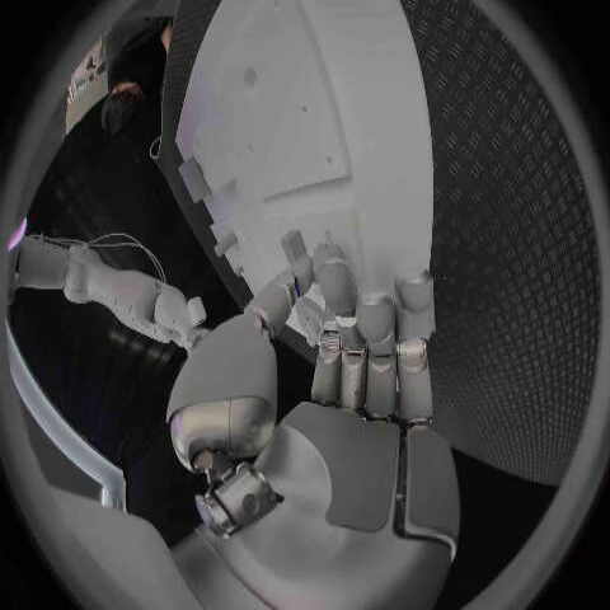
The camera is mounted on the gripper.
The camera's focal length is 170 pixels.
| pixel (458, 319) → pixel (390, 196) length (m) | 0.095 |
| pixel (390, 196) camera distance (m) | 0.092 |
| closer: pixel (305, 195) or pixel (404, 191) | pixel (404, 191) |
| pixel (404, 191) / pixel (395, 130) distance (m) | 0.030 |
| sensor-to-pixel (334, 128) distance (m) | 0.080 |
| camera-to-pixel (395, 130) distance (m) | 0.067 |
| sensor-to-pixel (413, 165) distance (m) | 0.072 |
| range pixel (305, 195) to pixel (413, 165) (m) | 0.088 |
